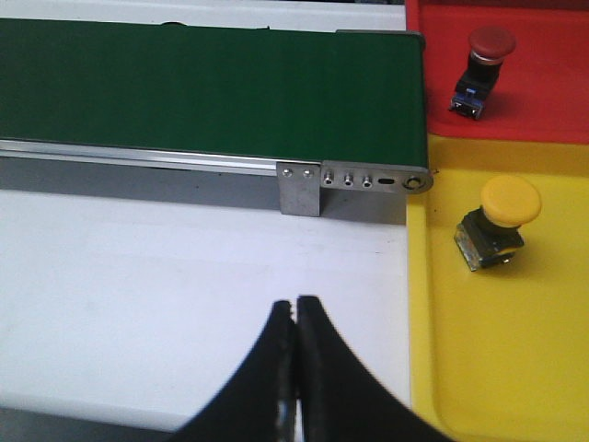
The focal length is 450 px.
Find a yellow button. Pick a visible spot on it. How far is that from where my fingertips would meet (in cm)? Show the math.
Where the fingertips would meet: at (303, 334), depth ≈ 11.7 cm
Yellow button: at (505, 216), depth ≈ 29.2 cm
Forward = object depth - fingertip depth = 29.2 - 11.7 = 17.5 cm
Right of the fingertips ≈ 13.4 cm
Down from the fingertips ≈ -2.8 cm
Total distance = sqrt(forward^2 + right^2 + down^2) = sqrt(17.5^2 + 13.4^2 + (-2.8)^2) = 22.2 cm
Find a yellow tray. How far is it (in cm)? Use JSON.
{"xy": [488, 350], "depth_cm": 31.8}
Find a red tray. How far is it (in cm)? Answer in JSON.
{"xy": [552, 92], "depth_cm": 45.3}
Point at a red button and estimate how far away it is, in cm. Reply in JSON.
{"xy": [484, 52], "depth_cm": 37.9}
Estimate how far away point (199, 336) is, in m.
0.334
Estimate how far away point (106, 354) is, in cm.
32.9
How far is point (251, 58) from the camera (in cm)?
39.6
